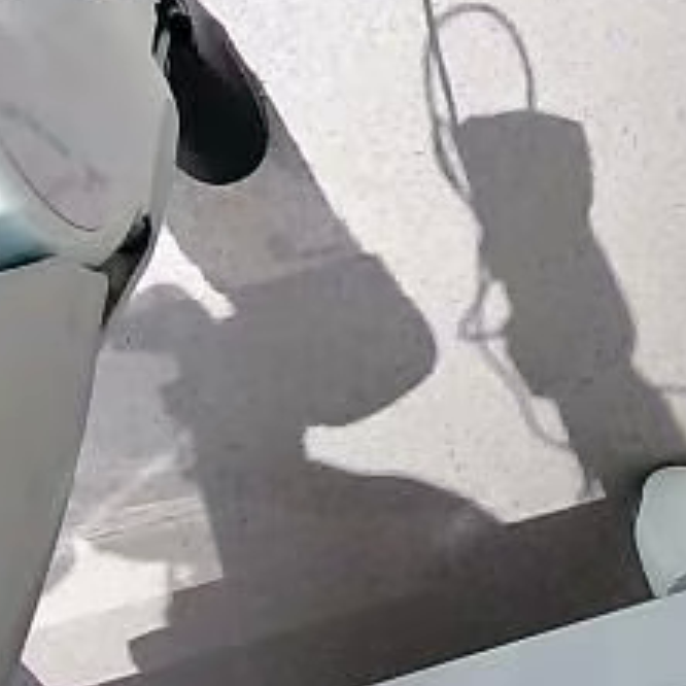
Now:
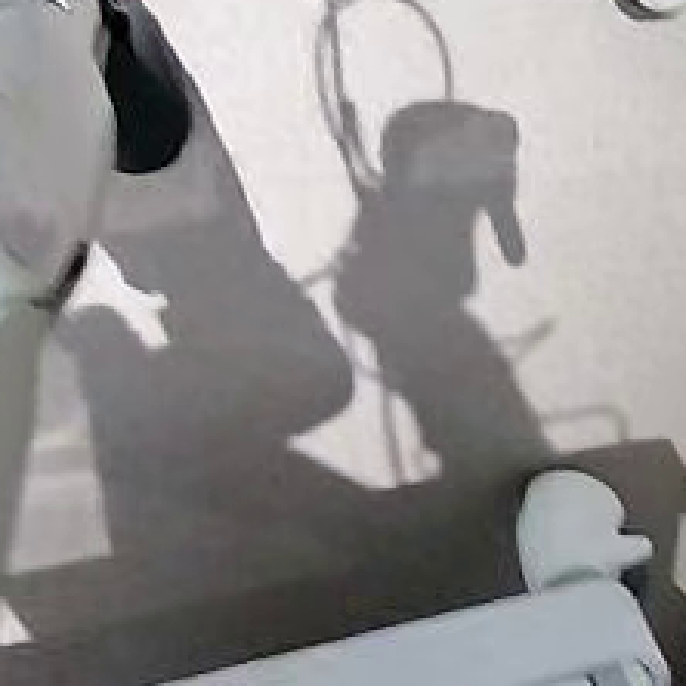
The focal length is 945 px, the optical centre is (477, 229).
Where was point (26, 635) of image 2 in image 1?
[145, 665]
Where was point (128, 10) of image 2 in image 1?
[188, 14]
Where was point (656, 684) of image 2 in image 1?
out of view
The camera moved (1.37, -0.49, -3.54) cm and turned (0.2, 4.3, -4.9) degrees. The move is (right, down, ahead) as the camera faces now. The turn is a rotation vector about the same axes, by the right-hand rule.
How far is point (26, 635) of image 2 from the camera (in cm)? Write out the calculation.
Same point in image 1: (145, 665)
Lens distortion: too large to triangulate
Depth: about 67.7 cm
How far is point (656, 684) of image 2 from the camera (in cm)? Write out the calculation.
Same point in image 1: out of view, so can't triangulate
Depth: about 61.1 cm
